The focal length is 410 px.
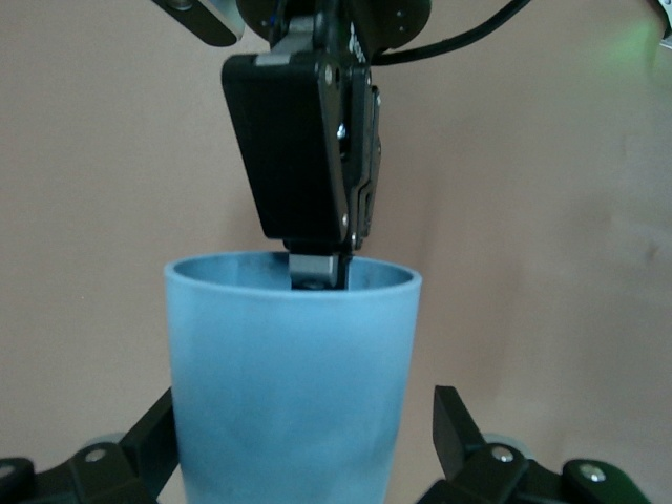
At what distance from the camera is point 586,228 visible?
0.524 m

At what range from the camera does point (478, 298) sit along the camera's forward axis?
1.633ft

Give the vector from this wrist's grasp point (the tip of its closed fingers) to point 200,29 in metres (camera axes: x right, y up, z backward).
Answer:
(-0.058, 0.173, -0.033)

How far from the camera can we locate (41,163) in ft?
1.353

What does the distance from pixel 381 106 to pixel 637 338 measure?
17.93 inches

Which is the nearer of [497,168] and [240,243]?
[240,243]

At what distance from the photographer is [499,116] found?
19.73 inches

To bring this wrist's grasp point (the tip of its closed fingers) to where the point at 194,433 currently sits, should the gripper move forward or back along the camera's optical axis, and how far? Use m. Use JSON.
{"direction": "back", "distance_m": 0.046}

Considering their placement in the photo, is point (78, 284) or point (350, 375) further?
point (78, 284)

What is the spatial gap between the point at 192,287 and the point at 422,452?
1.519 ft

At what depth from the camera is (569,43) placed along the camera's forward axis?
51.8cm

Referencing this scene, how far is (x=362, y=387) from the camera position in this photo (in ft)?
0.384

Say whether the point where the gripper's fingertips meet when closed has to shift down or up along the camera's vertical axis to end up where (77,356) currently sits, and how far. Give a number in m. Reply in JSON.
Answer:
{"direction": "down", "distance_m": 0.042}

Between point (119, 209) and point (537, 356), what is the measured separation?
521 millimetres

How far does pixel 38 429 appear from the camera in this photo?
1.360ft

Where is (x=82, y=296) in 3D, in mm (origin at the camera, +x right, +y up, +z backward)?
(-267, -42, -420)

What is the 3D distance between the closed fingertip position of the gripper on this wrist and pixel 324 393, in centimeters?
5.8

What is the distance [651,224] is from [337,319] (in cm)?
60.4

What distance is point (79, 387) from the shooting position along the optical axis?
421 millimetres

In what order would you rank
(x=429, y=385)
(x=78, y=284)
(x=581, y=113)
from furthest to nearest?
(x=581, y=113) > (x=429, y=385) > (x=78, y=284)

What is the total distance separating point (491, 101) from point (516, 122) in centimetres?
4.1

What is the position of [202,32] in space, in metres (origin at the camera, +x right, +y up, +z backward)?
(-0.068, 0.111, -0.200)

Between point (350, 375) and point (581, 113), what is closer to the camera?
point (350, 375)

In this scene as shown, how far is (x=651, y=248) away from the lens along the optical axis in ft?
1.775

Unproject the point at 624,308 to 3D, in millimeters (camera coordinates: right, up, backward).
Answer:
(378, -69, -535)

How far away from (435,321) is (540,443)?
216 mm

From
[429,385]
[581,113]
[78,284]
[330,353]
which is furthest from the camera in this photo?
[581,113]
